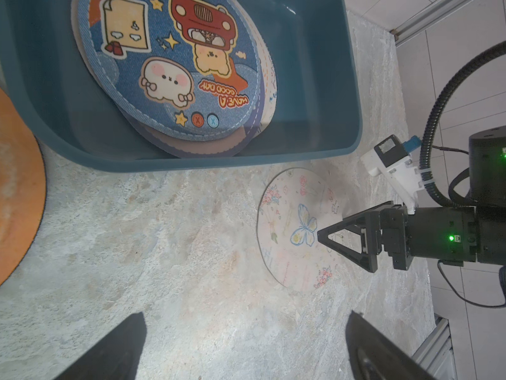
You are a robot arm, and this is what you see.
Vertical direction of the navy cartoon coaster at (173, 54) from the pale coaster at (299, 207) in the frame: up
If the robot picked up the pale coaster at (299, 207), it would carry it to the navy cartoon coaster at (173, 54) by moving it to the left in the frame.
With the navy cartoon coaster at (173, 54) as reference, camera depth of the pale coaster at (299, 207): farther.
